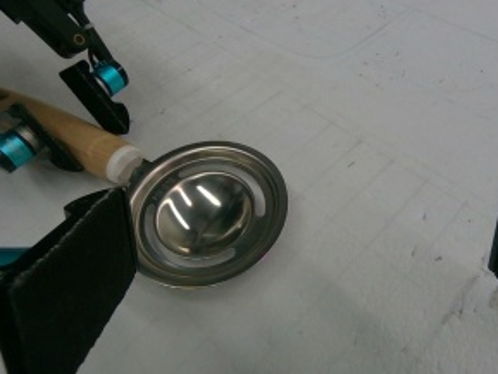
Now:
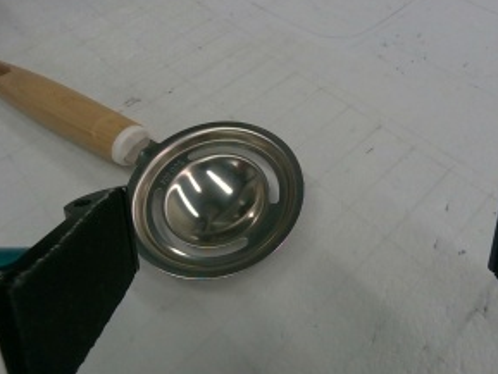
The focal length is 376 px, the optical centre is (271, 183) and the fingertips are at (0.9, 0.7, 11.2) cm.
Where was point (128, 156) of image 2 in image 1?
[122, 175]
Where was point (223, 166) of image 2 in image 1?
[212, 182]
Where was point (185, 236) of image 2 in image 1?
[175, 249]
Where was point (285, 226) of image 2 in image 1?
[270, 237]
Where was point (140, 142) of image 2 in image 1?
[133, 161]
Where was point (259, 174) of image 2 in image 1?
[246, 189]
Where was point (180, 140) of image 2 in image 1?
[171, 159]
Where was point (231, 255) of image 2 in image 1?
[220, 266]
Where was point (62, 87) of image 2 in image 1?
[58, 109]
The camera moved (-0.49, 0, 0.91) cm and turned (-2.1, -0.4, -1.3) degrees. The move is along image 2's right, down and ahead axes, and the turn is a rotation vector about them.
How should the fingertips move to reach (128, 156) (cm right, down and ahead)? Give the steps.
Match in image 1: (122, 175)
Lens distortion: small
Without the rotation = (122, 175) rotated by (2.1, 0.4, 1.3) degrees = (125, 158)
Shift in x = 125 - 128 = -3 px, too small to triangulate
Depth ≈ 16.2 cm
Right of the camera = (x - centre x) · depth / focal length = (128 - 271) · 16.2 / 376 = -6.2 cm
Down from the camera = (y - centre y) · depth / focal length = (156 - 183) · 16.2 / 376 = -1.2 cm
From the fingertips = (right, down, depth) - fingertips = (-6.2, -1.2, 16.2) - (0.9, 0.7, 11.2) = (-7.1, -1.9, 5.0) cm
Between the fingers? no
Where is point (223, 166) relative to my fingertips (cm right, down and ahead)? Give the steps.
Match in image 1: (212, 182)
Lens distortion: small
Without the rotation = (212, 182) rotated by (2.1, 0.4, 1.3) degrees = (215, 167)
Shift in x = 215 - 223 = -8 px, too small to triangulate
Depth ≈ 15.9 cm
Right of the camera = (x - centre x) · depth / focal length = (223 - 271) · 15.9 / 376 = -2.0 cm
Down from the camera = (y - centre y) · depth / focal length = (166 - 183) · 15.9 / 376 = -0.7 cm
From the fingertips = (right, down, depth) - fingertips = (-2.0, -0.7, 15.9) - (0.9, 0.7, 11.2) = (-2.9, -1.4, 4.7) cm
Between the fingers? no
